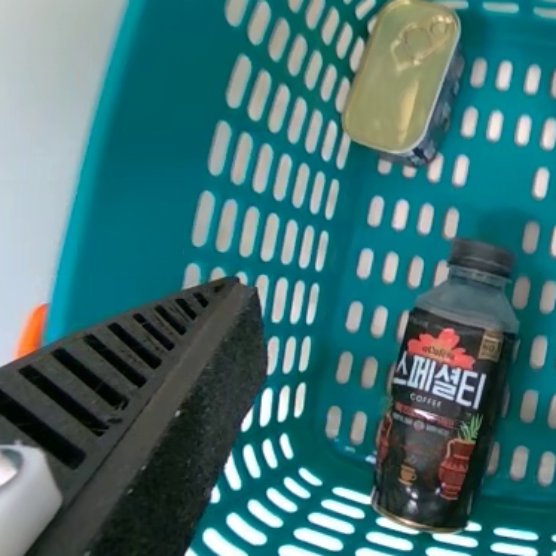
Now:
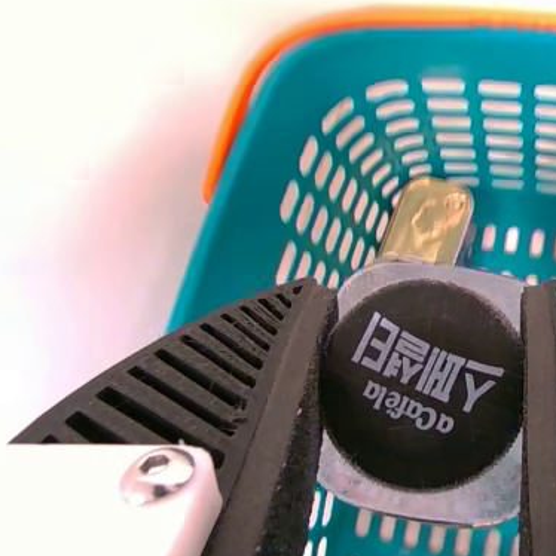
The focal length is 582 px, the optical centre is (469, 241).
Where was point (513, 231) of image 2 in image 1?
[506, 66]
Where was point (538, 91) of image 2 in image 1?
out of view
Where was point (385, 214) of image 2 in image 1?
[360, 39]
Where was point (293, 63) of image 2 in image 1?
out of view
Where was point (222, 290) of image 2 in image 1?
[156, 100]
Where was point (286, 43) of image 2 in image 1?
out of view
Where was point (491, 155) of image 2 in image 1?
out of view
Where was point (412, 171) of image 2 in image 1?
out of view
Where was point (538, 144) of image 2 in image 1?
out of view
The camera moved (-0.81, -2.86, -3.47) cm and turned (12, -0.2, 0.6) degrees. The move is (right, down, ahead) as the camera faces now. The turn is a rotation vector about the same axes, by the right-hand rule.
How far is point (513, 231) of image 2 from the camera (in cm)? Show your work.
In image 1: (506, 66)
Lens distortion: small
Without the rotation = (506, 66) rotated by (-12, 0.2, -0.6) degrees = (505, 192)
Shift in y = 192 - 231 = -39 px
Pixels from centre = 192 - 241 = -49 px
Depth = (focal length · move down - pixels from centre · move ahead) / shift = (582 · (-2.86) - (-49) · (-3.47)) / (-39) = (-1664.52 - 170.03) / (-39) = -1834.55 / (-39) = 47.0 cm
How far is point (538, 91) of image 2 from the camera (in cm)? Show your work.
In image 1: out of view, so can't triangulate
Estimated depth ≈ 34.4 cm
